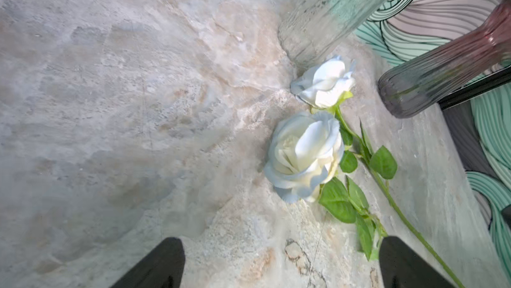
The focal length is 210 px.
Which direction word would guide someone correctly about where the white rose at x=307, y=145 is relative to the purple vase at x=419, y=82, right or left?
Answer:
left
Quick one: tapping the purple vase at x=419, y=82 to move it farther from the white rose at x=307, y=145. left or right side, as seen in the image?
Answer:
left
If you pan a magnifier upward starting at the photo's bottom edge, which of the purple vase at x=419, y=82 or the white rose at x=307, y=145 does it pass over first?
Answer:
the white rose
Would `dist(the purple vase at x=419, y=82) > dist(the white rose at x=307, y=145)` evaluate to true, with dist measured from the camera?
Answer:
yes
